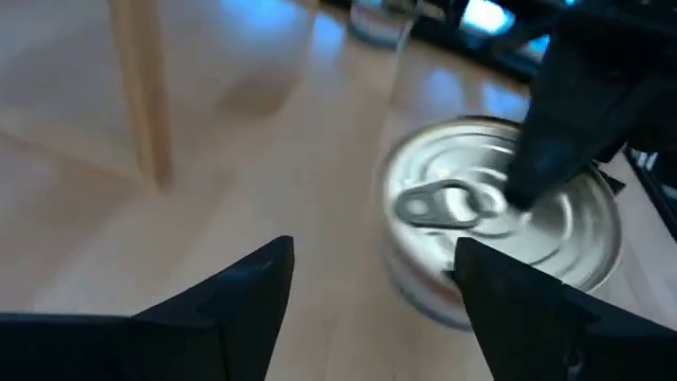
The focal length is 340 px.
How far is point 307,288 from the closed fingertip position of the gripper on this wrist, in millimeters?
94

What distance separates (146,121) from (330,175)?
0.401 feet

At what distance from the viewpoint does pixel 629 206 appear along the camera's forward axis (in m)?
0.336

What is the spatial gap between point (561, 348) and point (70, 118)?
277mm

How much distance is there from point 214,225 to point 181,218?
19 mm

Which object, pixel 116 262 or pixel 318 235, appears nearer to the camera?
pixel 116 262

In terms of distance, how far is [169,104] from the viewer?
251 mm

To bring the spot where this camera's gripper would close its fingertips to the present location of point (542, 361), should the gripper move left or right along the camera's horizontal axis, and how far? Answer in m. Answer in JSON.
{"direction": "right", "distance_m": 0.029}

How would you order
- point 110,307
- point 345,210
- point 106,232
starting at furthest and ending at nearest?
point 345,210, point 106,232, point 110,307

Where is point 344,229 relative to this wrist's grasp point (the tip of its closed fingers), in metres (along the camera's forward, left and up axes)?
(0.116, 0.008, -0.004)

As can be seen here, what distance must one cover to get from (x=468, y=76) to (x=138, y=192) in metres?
0.382

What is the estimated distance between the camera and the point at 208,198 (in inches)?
8.29

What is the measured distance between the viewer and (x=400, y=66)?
0.389 m

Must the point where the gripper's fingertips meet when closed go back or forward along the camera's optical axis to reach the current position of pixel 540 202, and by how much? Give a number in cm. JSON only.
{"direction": "forward", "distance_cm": 2.6}

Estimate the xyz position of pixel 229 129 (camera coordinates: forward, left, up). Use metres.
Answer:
(0.252, 0.083, 0.048)

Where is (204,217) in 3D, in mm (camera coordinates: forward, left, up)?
(202, 81, -14)

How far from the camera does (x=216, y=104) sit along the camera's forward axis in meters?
0.265

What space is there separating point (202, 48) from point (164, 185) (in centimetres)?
16.1

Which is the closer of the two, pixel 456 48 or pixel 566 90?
pixel 566 90

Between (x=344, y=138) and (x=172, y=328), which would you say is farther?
(x=344, y=138)

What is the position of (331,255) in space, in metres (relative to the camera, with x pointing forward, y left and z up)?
(0.210, 0.006, -0.037)

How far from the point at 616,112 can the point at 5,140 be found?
1.003 feet

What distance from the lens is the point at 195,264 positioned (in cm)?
18.3

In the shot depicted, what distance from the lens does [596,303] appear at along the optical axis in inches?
2.55

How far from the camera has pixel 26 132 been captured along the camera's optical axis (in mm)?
203

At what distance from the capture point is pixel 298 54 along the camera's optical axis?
34.5 centimetres

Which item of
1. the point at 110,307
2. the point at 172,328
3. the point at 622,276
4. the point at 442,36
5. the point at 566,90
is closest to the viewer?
the point at 172,328
